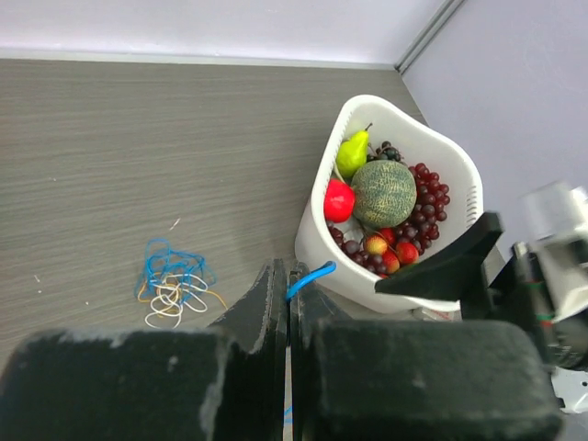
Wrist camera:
Does the width of the melon exceed 20 cm? -> No
Relative to the basket seen at (x=419, y=142), where is the melon seen at (x=384, y=187) along the camera's left/right, up/down and forward/back axes? Round it. -> 9 cm to the left, 9 cm down, 8 cm back
Relative to the red apple seen at (x=340, y=197), how far left/right, up/down and forward/back is the melon seen at (x=384, y=187), using the camera's directions? Round it. -> 7 cm to the right, 2 cm up, 0 cm back
